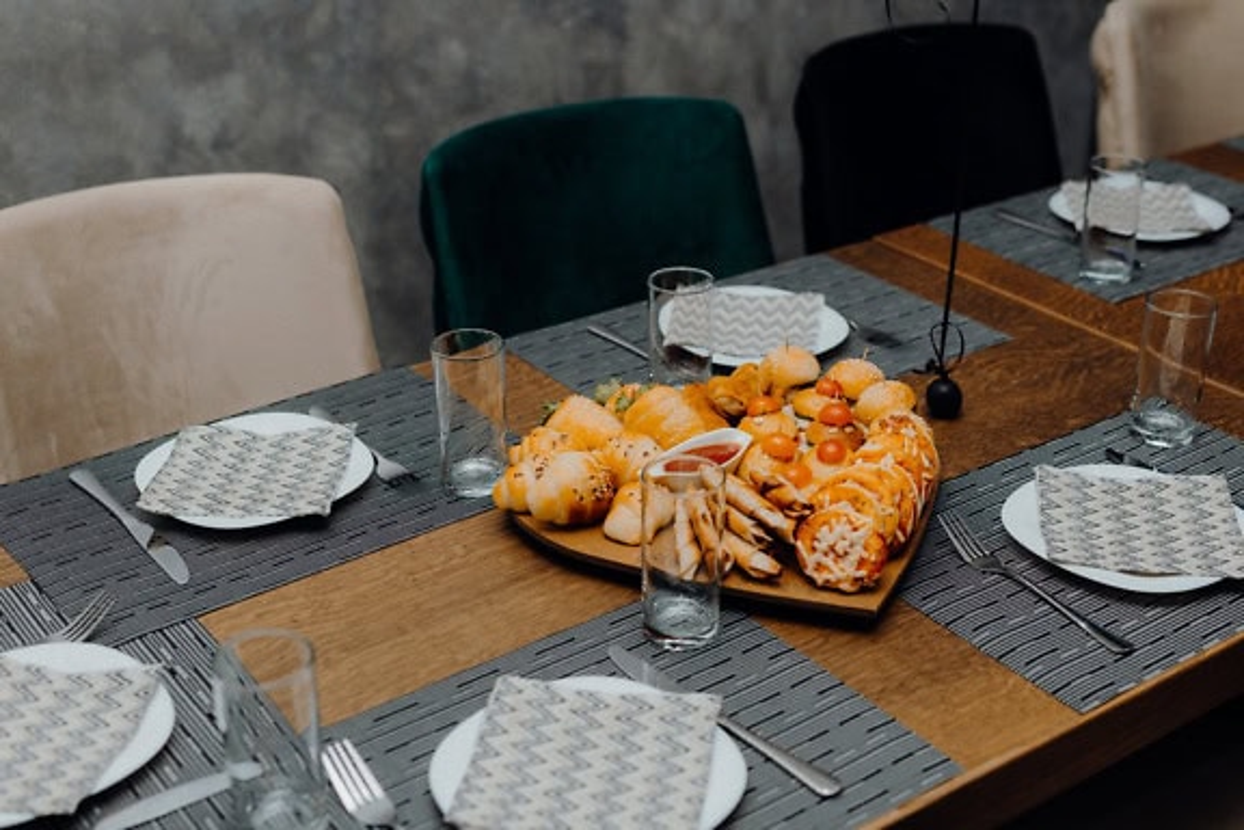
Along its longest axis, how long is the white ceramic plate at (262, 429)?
Approximately 0.20 m
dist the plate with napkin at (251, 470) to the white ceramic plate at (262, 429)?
Approximately 0.09 m
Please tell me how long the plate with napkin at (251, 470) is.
Approximately 0.19 m
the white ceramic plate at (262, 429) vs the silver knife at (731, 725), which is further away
The white ceramic plate
